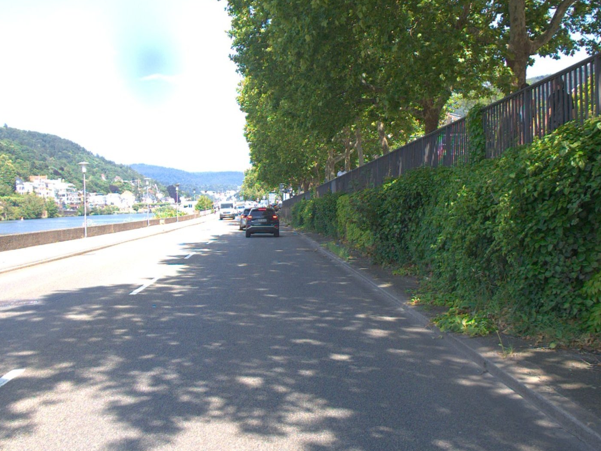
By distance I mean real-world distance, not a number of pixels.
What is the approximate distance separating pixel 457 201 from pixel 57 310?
619 cm

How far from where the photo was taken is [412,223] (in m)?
14.4

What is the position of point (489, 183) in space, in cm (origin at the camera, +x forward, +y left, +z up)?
(899, -243, 51)

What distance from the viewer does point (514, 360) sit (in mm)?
6560

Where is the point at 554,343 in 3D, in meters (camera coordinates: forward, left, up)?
(6.96, -2.50, -1.11)

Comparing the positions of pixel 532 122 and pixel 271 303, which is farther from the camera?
pixel 271 303

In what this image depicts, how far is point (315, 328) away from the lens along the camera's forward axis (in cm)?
899

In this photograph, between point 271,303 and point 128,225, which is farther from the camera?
point 128,225

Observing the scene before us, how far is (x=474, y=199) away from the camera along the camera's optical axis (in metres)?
9.01

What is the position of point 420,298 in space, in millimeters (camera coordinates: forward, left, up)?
(10583, -1809, -1053)

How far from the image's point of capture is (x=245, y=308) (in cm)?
1054

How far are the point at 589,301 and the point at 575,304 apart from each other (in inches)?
8.9

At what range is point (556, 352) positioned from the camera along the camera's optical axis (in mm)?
6792

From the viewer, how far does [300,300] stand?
38.1 feet

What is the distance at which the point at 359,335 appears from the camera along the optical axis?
27.6ft

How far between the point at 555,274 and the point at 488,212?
1.16 meters

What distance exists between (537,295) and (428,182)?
530 centimetres

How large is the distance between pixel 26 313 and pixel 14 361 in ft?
12.6

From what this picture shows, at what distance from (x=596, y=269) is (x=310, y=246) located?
2118 centimetres

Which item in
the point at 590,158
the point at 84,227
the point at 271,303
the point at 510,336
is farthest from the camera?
the point at 84,227

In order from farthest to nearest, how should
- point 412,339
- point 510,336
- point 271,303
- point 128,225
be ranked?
1. point 128,225
2. point 271,303
3. point 412,339
4. point 510,336

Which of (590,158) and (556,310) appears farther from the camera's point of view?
(556,310)

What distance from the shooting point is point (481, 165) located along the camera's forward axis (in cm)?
1074
